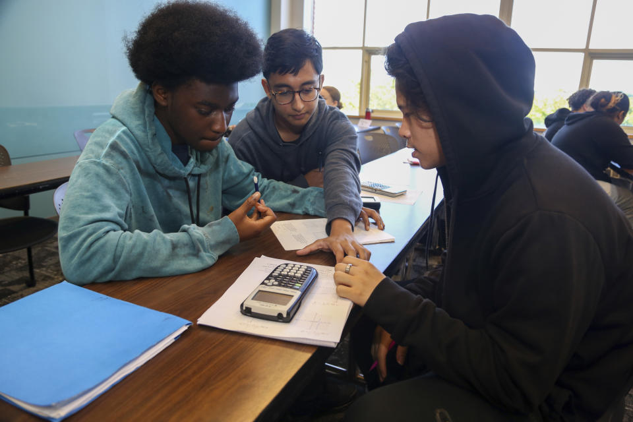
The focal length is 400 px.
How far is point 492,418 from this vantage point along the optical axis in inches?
28.7

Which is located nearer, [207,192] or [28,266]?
[207,192]

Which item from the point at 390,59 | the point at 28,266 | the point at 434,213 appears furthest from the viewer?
the point at 28,266

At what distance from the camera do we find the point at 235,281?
3.02 feet

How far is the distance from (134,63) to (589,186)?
1097 mm

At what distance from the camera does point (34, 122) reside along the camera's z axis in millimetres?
3496

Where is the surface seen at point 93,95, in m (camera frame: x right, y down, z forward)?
(-2.24, -1.16, 4.01)

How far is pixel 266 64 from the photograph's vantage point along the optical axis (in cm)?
155

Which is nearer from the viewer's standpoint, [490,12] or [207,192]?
[207,192]

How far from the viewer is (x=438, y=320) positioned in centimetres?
76

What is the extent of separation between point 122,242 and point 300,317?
43 centimetres

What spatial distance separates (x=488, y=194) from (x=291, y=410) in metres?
1.06

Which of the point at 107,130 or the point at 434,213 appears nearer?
the point at 107,130

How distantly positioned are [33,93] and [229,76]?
3.33 meters

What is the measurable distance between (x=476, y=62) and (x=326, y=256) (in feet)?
1.97

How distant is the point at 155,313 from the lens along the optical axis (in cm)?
75

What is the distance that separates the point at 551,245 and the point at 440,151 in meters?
0.31

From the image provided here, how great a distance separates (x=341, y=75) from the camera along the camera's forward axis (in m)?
6.94

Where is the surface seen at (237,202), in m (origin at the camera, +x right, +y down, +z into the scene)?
(-0.29, -0.03, 1.46)

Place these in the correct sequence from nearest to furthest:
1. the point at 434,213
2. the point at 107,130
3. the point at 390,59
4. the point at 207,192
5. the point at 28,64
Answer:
the point at 390,59 < the point at 107,130 < the point at 207,192 < the point at 434,213 < the point at 28,64

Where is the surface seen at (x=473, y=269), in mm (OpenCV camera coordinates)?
(328, 122, 832)

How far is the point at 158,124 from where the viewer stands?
1.09m

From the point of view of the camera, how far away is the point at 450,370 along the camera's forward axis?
2.42ft
